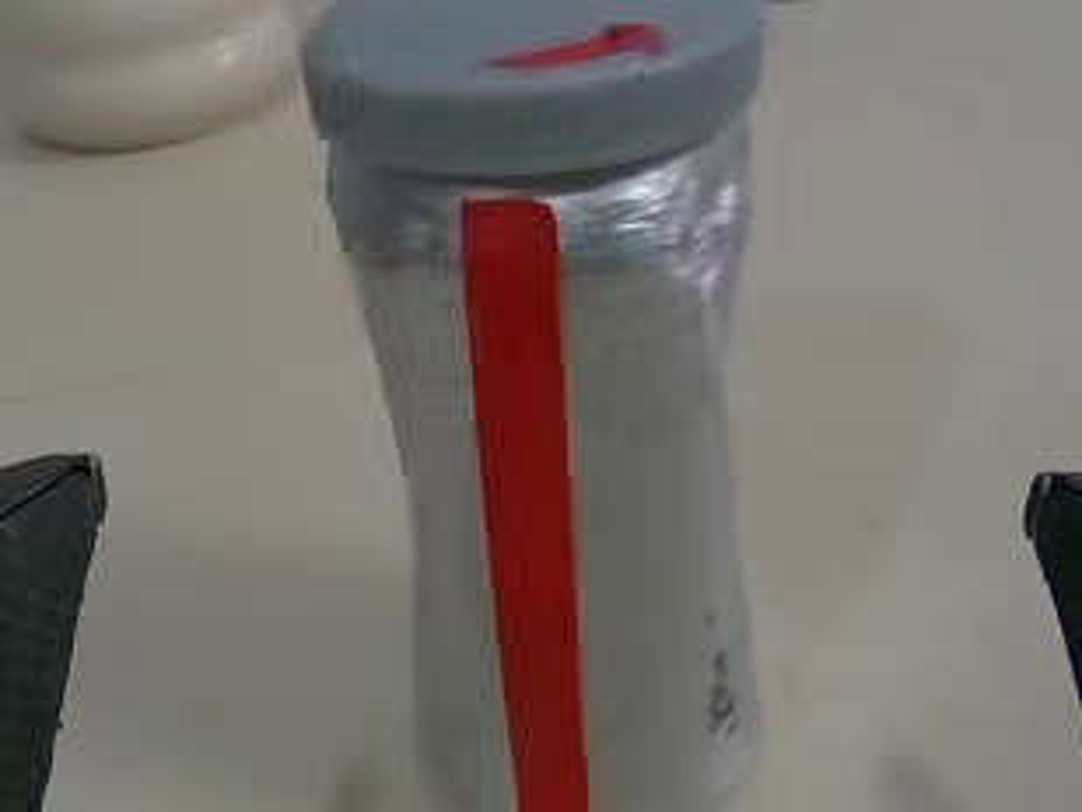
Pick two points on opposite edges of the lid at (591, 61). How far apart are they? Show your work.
True size ~ 4.2 cm
Edges: (306, 61), (758, 61)
Size in pixels = 758 - 306 = 452 px
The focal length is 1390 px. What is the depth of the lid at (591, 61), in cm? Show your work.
Depth = focal length * true size / size in pixels = 1390 * 4.2 / 452 = 12.9 cm
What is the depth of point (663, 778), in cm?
16.5
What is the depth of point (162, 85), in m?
0.395
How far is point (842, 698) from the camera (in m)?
0.188
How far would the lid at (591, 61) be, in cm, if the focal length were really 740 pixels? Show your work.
Depth = focal length * true size / size in pixels = 740 * 4.2 / 452 = 6.9 cm
